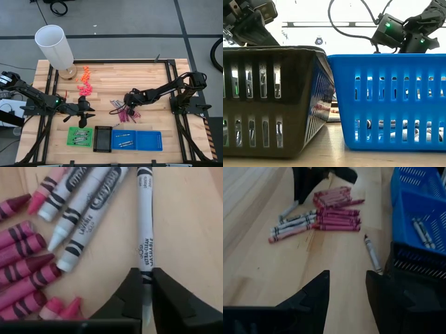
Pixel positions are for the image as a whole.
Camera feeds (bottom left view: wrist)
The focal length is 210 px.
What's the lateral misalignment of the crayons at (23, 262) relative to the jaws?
left 6.4cm
